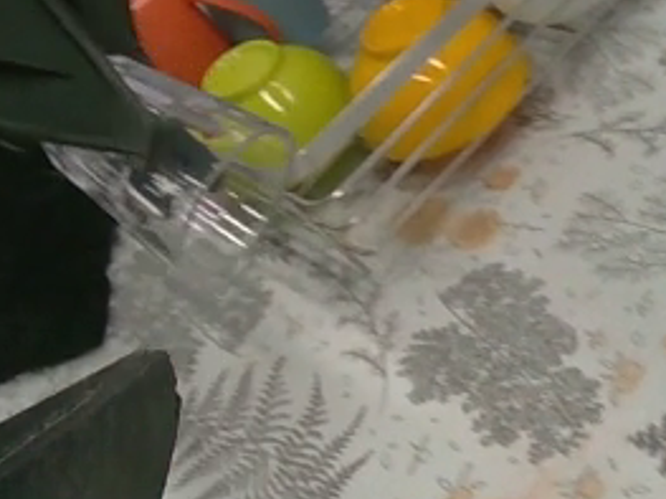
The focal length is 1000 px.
[request] The orange mug — depth?
[reply] The orange mug sits about 653 millimetres away.
[request] Estimate the camera's range to the point at [540, 419].
[reply] It's 452 millimetres away.
[request] Find an orange-yellow bowl. Give the pixel, then the depth in mm.
[reply] [439, 64], 543 millimetres
